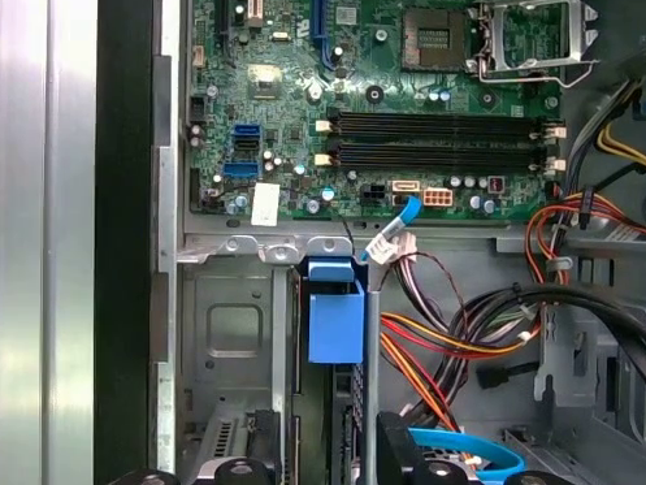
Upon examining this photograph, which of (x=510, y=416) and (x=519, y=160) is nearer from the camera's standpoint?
(x=519, y=160)

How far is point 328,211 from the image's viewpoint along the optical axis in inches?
13.12

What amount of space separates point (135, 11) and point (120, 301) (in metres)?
0.099

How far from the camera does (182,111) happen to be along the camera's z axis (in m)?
0.319

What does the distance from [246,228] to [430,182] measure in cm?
12.3

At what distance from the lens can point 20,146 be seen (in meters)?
0.334

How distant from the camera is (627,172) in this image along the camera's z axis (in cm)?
35.8

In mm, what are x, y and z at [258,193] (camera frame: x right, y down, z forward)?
(-35, -26, 273)

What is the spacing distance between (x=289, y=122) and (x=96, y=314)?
19.5 centimetres

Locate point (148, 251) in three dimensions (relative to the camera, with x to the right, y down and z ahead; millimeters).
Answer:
(-60, 3, 173)

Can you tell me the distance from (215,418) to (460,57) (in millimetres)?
285

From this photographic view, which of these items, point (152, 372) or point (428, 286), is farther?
point (428, 286)

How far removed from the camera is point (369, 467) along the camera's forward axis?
0.208m

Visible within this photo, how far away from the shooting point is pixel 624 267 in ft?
0.929

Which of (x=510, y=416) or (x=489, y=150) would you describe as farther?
(x=510, y=416)

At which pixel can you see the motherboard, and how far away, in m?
[377, 86], 0.333 m

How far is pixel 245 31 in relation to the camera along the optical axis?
12.77 inches

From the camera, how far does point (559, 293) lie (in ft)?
0.965
